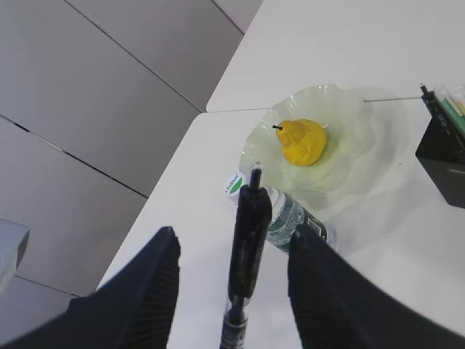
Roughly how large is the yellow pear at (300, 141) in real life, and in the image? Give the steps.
True span ~ 6.9 cm
Endpoints: (282, 148), (325, 132)
Span in pixels = sqrt((325 - 282)**2 + (148 - 132)**2) = 46 px
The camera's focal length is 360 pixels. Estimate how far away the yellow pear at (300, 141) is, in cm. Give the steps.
Depth = focal length * true span / span in pixels = 360 * 6.9 / 46 = 54.0 cm
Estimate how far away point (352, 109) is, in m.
0.525
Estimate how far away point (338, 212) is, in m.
0.490
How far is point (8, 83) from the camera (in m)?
1.083
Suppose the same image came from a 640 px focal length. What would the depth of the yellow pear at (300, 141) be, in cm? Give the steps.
Depth = focal length * true span / span in pixels = 640 * 6.9 / 46 = 96.0 cm
